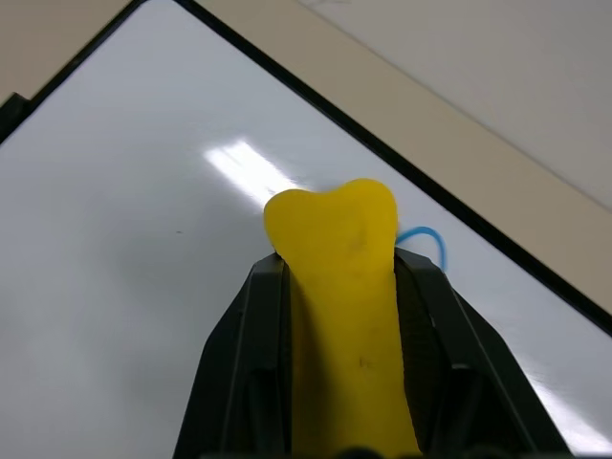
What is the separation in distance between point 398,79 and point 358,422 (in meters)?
0.12

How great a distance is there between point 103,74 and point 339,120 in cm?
9.4

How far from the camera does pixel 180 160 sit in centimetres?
13.7

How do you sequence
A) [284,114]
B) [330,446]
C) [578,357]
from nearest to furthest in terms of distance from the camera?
[330,446], [578,357], [284,114]

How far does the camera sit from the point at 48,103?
146mm

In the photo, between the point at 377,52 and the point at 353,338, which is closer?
the point at 353,338

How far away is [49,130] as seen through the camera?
144 mm

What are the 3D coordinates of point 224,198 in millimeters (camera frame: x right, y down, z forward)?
(-27, -11, 132)

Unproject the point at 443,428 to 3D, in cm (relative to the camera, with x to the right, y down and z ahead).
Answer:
(2.5, 3.5, 6.6)

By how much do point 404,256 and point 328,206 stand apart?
0.02 m

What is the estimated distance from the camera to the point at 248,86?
0.14m

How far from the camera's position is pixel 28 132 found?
14.4cm

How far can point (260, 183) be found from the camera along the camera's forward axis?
0.13 metres

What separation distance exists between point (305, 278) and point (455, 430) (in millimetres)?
42

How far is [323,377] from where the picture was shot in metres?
0.08

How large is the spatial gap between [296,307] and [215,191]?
63 mm

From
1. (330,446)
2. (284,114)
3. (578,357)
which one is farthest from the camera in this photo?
(284,114)

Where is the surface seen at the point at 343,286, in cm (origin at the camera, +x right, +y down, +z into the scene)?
(1.0, 1.3, 8.8)

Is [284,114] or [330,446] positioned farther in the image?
[284,114]

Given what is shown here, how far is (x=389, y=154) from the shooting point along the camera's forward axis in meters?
0.13

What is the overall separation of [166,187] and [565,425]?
0.14 meters

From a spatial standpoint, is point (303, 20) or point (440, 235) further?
point (303, 20)

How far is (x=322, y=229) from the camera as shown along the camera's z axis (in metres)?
0.09
